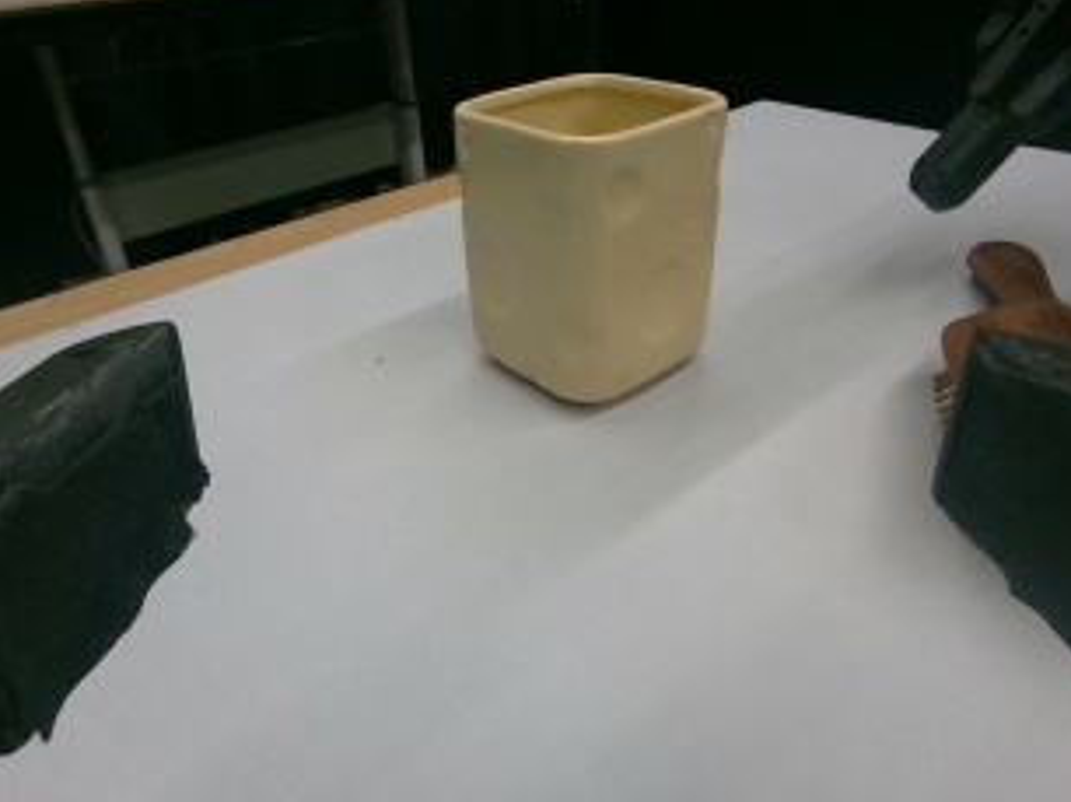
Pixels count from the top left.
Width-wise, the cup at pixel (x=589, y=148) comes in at 0.10 m.
